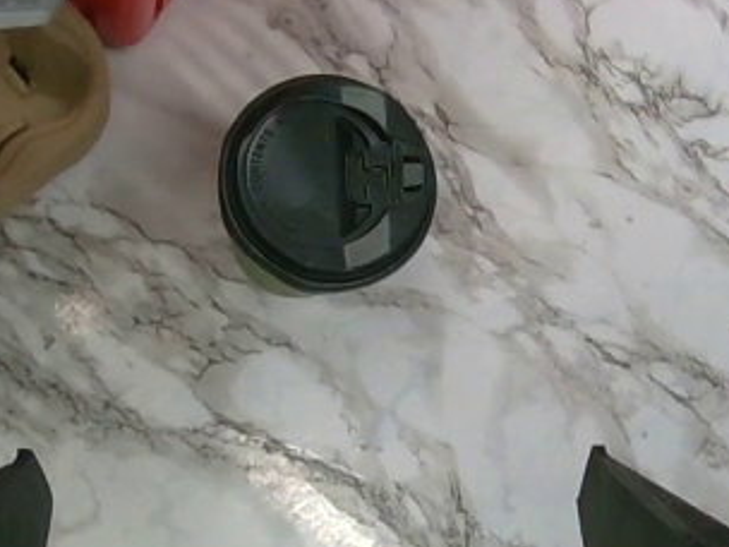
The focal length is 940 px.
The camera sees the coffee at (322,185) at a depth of 38.0 centimeters.
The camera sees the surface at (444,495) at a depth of 48.5 centimeters.
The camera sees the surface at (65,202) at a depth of 46.9 centimeters.
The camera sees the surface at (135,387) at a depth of 46.0 centimeters.
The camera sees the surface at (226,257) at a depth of 48.2 centimeters.
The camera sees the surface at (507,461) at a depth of 49.5 centimeters.
